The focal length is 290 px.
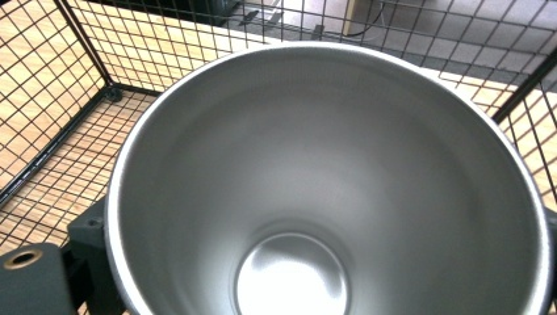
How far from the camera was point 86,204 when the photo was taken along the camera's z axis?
0.701 ft

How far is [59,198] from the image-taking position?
216 millimetres

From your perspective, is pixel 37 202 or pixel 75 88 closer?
pixel 37 202

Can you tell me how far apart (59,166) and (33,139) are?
0.149 ft

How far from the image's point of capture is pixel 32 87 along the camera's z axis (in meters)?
0.294

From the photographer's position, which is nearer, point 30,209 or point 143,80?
point 30,209

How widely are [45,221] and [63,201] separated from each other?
17 mm

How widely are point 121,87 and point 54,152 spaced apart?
86mm

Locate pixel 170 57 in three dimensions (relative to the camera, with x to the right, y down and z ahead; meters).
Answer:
(-0.121, -0.113, 0.320)

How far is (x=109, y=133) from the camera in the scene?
255 mm

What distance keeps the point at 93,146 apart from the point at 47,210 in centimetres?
6.2

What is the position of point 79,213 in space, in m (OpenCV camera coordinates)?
(-0.147, 0.042, 0.210)

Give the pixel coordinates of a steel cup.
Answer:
(329, 190)

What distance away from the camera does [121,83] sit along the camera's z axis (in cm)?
28.6

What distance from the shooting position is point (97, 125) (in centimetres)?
25.8

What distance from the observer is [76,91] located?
0.943ft

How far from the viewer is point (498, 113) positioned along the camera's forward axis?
179 mm
